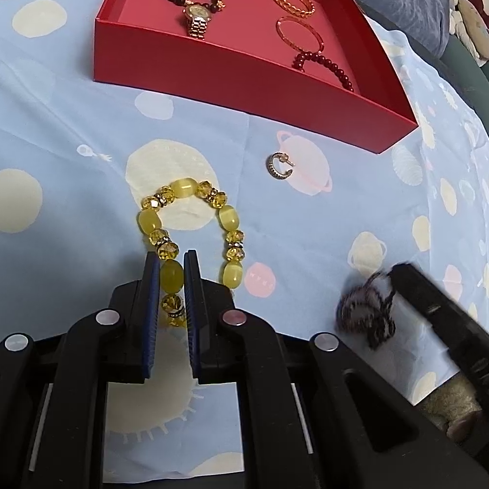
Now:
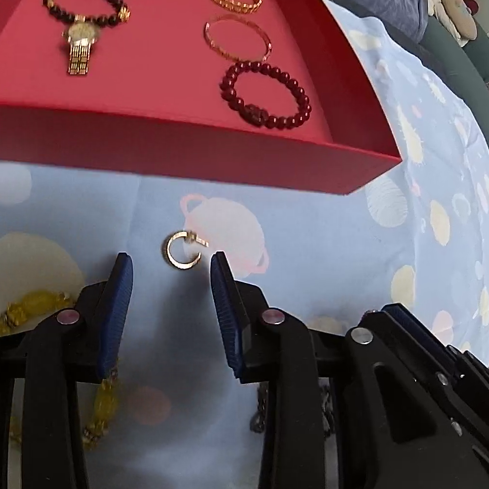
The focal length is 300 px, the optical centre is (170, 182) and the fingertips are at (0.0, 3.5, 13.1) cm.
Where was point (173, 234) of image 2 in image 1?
[274, 154]
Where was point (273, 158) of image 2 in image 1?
[339, 110]
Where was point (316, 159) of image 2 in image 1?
[364, 115]
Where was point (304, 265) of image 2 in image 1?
[354, 194]
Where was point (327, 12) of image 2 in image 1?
[365, 22]
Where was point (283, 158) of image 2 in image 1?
[344, 111]
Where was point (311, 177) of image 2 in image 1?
[357, 133]
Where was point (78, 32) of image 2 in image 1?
[195, 11]
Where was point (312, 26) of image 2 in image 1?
[352, 32]
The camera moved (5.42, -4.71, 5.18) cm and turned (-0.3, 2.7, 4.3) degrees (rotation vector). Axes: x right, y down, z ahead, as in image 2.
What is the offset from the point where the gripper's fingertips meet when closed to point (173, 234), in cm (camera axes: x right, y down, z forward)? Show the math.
In image 1: (274, 154)
Lens distortion: small
Without the rotation = (274, 154) rotated by (0.3, -2.7, -4.3) degrees = (256, 146)
Disparity in y = 146 − 234 = -88 px
Pixels from centre = 146 − 182 = -36 px
Depth = (focal length × move down − pixels from centre × move ahead) / disparity = (300 × (-4.71) − (-36) × 5.18) / (-88) = (-1413 − (-186.48)) / (-88) = -1226.52 / (-88) = 13.9 cm
Right of the camera = (x − centre x) × depth / focal length = (173 − 170) × 13.9 / 300 = 0.1 cm
Down from the camera = (y − centre y) × depth / focal length = (234 − 182) × 13.9 / 300 = 2.4 cm
From the fingertips = (right, down, depth) − fingertips = (0.1, 2.4, 13.9) − (0.0, 3.5, 13.1) = (0.1, -1.1, 0.8) cm
Between the fingers? maybe
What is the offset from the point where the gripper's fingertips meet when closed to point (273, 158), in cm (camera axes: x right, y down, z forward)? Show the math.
In image 1: (339, 110)
Lens distortion: too large to triangulate
Estimated depth ≈ 12.7 cm
Right of the camera ≈ 4.6 cm
Down from the camera ≈ -1.1 cm
From the fingertips = (right, down, depth) − fingertips = (4.6, -1.1, 12.7) − (0.0, 3.5, 13.1) = (4.6, -4.6, -0.4) cm
Between the fingers? no
